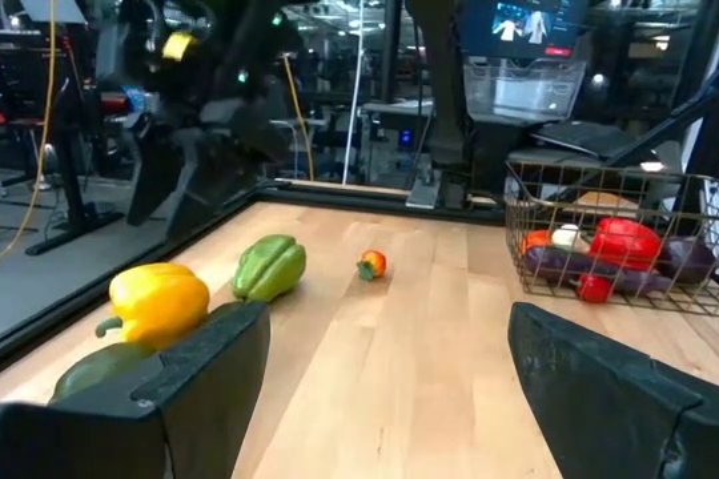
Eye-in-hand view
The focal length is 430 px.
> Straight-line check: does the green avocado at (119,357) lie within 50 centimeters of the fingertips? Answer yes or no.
Yes
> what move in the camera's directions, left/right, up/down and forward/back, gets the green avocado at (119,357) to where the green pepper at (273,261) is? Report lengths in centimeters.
8.4 centimeters right, 6.4 centimeters up, 15.3 centimeters forward
